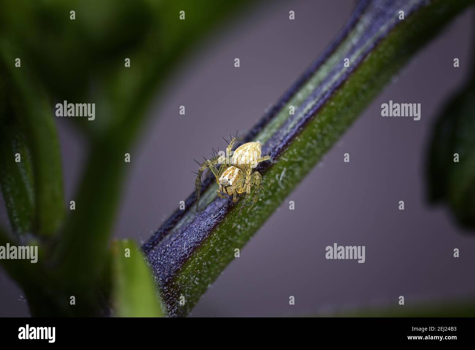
Find the depth of the spider at (234, 170). I need it in centimeters.
8.8 cm

How far from the camera would you say point (89, 67) is? I need it in centimeters.
7.0 cm

Using depth, how far is point (64, 75) from the spider at (234, 170)? I need it in centimeters.
2.7 cm

Camera-to-point (468, 144) range? I need it in centimeters.
8.1 cm

Give the depth of point (316, 148) relative to the camera. I need it in centimeters.
8.0 cm

